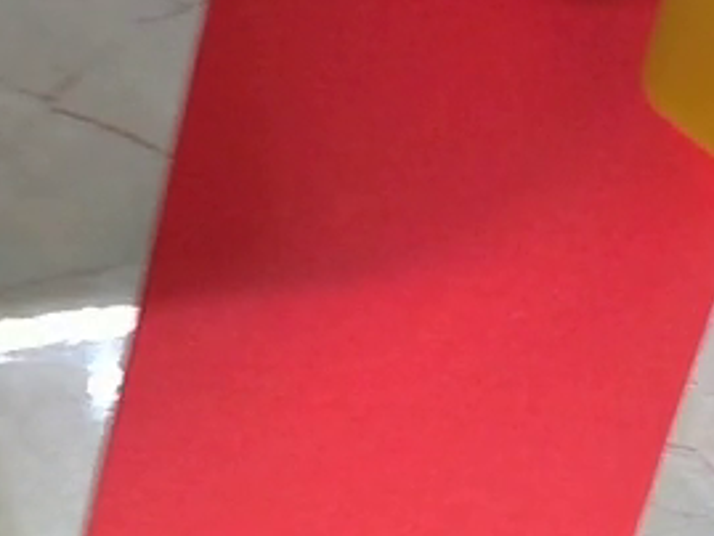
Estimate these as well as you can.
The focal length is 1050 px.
Question: Guess how far the point at (386, 112) is from the lens.
Answer: 0.108 m

Question: Is the point at (25, 38) further back in the scene than the point at (370, 513)? (yes/no)
Answer: no

Question: Which is the far one, the point at (221, 96) or the point at (269, 510)?
Answer: the point at (269, 510)

Question: Where along the depth axis is the point at (245, 179), counting from the camera?
Answer: 0.101 m

Question: So is the point at (577, 468) further from the camera than 0.25 m, would you say? (yes/no)
Answer: no

Question: Between the point at (269, 510) and the point at (221, 96), how far is it?
Answer: 0.052 m

